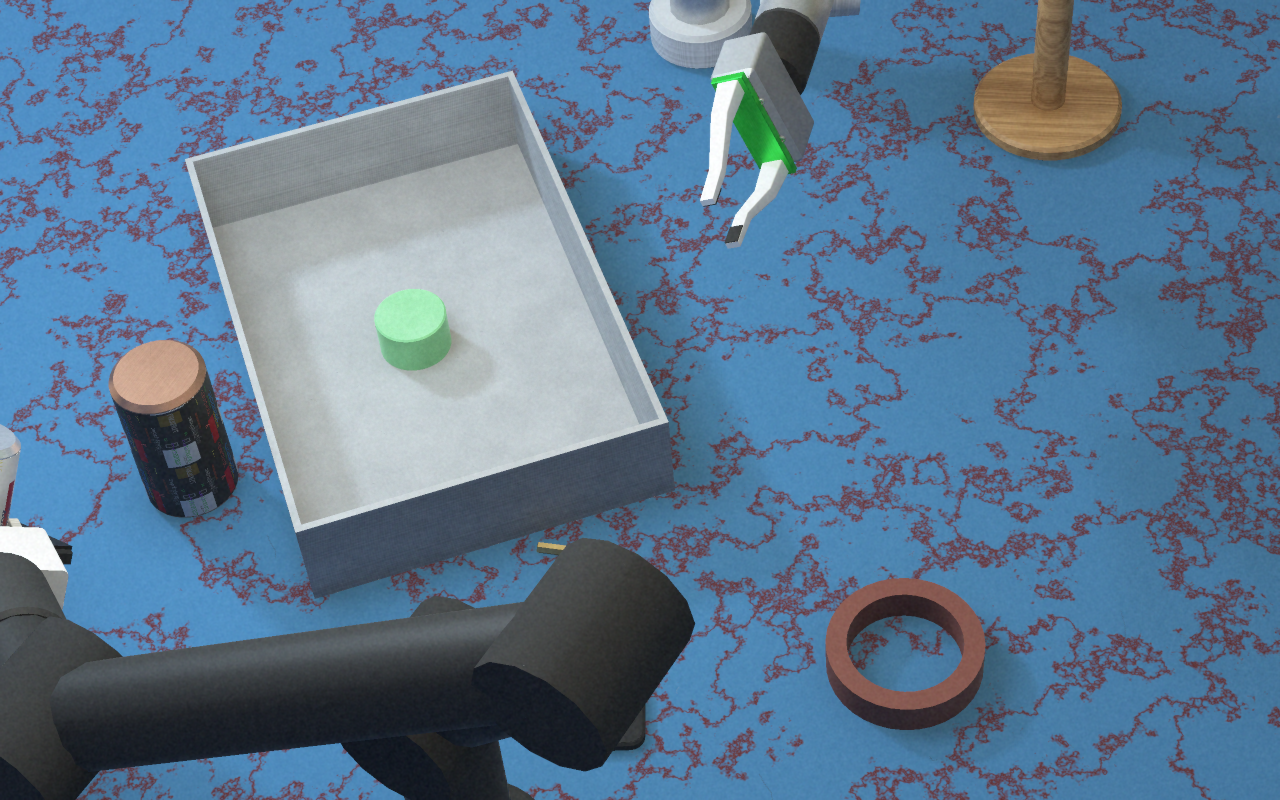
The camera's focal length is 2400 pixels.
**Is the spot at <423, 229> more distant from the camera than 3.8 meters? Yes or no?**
no

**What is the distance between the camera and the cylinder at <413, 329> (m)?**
around 1.7 meters

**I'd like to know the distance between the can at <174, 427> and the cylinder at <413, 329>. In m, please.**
around 0.2 meters

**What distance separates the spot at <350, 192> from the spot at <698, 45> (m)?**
around 0.3 meters

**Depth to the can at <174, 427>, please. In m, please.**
around 1.6 meters

